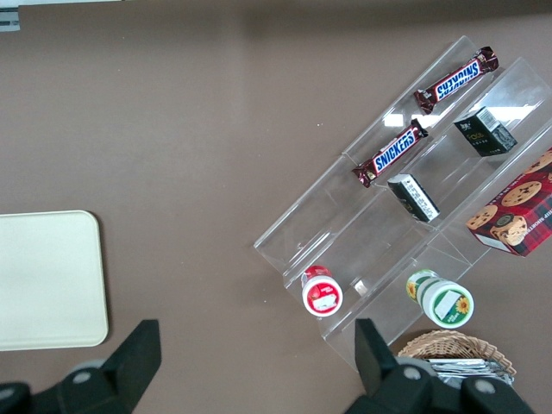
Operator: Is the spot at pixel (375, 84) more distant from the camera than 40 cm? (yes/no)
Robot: yes
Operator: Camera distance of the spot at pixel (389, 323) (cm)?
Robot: 54.1 cm
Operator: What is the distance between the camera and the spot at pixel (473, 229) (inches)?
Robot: 18.1 in
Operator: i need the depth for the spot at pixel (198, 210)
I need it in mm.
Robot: 619 mm
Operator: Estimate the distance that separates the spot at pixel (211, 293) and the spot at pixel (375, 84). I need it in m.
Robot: 0.481 m
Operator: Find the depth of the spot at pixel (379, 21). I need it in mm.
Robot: 604 mm
